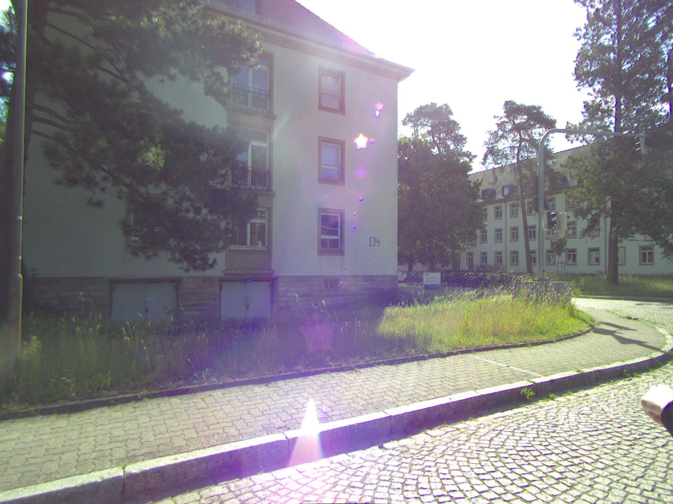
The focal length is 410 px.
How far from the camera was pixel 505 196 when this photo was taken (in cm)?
6334

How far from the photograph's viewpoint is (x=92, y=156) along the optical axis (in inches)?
275

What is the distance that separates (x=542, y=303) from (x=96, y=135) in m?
11.1

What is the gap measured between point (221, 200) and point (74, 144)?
5991 mm

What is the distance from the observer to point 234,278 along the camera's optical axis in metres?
18.9

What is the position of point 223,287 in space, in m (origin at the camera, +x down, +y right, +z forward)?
(1.53, -5.03, 18.56)

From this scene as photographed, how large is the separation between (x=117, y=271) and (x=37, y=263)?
252 cm

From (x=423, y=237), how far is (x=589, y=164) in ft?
41.9

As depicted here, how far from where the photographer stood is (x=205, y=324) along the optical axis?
28.8 feet

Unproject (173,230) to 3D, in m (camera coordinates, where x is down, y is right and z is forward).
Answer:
(-0.52, -4.03, 10.35)

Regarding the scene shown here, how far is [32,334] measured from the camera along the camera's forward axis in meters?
7.06

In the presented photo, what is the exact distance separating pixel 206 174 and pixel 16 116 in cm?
500

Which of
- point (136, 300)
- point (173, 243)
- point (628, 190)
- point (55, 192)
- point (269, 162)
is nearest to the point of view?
point (173, 243)

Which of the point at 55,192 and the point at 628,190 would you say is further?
the point at 628,190

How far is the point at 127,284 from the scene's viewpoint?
55.0 ft

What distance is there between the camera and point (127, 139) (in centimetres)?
843

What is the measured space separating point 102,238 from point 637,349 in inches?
667

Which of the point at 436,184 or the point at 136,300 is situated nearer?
the point at 136,300

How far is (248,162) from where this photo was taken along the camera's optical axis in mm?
19084

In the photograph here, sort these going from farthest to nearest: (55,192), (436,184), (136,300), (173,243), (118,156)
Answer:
(436,184) > (136,300) > (55,192) > (173,243) > (118,156)

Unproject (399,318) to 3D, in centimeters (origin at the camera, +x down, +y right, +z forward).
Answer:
(148, 146, 957)

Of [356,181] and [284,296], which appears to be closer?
[284,296]

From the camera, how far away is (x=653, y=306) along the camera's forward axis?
15.9 m
